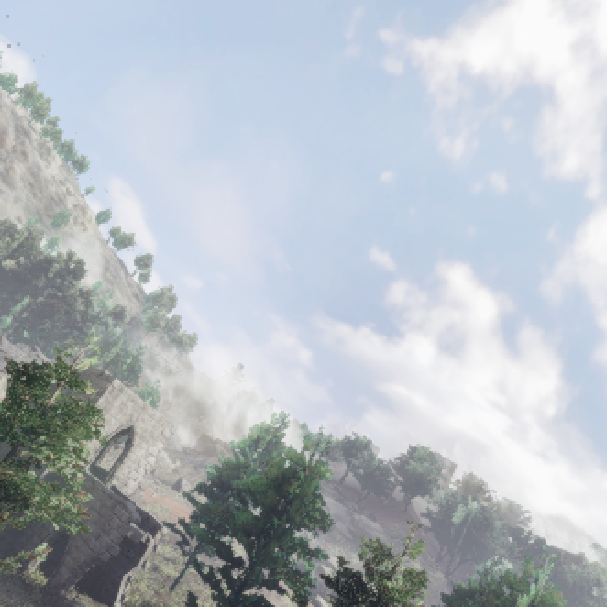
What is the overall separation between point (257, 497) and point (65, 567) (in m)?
9.27

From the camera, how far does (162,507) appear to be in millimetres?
54469

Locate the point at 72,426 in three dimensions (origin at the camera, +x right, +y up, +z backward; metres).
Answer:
(-7.80, -4.03, -19.73)

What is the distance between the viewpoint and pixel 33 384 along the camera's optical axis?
18052mm

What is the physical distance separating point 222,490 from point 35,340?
4264cm

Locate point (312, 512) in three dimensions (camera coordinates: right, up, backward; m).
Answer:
(0.31, -9.47, -28.00)

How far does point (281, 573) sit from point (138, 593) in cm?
877

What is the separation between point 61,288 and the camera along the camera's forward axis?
6442 cm

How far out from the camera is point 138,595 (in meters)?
32.9

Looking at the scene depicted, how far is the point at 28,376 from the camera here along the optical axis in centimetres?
1832

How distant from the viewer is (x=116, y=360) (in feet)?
242

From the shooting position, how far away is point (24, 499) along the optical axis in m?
18.1

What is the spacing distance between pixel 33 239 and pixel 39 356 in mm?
27669

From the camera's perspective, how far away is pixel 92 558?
1056 inches

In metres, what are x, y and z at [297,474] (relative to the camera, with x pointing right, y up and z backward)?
(-0.37, -7.81, -28.19)

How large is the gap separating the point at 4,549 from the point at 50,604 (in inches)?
190

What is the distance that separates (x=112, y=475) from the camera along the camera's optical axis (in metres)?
33.1
